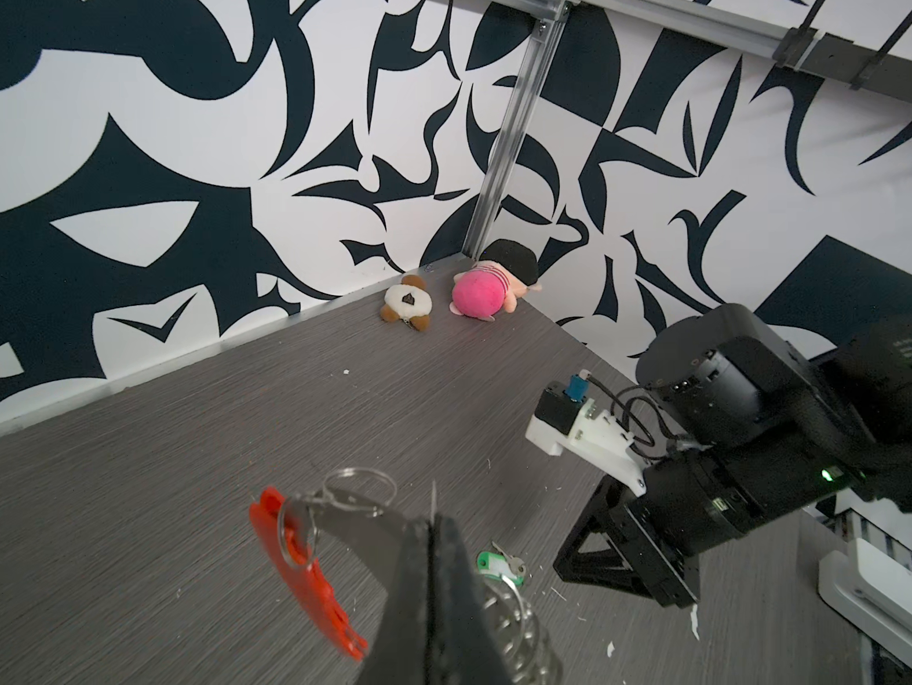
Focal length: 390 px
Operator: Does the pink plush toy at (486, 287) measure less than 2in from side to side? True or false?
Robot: false
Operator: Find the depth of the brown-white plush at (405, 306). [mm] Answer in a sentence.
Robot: The distance between the lens and the brown-white plush at (405, 306) is 607mm.
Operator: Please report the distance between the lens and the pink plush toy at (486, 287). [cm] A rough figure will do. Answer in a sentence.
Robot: The depth of the pink plush toy at (486, 287) is 64cm.
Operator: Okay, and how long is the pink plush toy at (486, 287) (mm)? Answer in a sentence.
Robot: In real life, the pink plush toy at (486, 287) is about 170mm long.
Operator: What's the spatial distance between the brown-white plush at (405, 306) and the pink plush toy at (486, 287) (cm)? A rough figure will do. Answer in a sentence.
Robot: A straight line from the brown-white plush at (405, 306) to the pink plush toy at (486, 287) would be 14cm long.
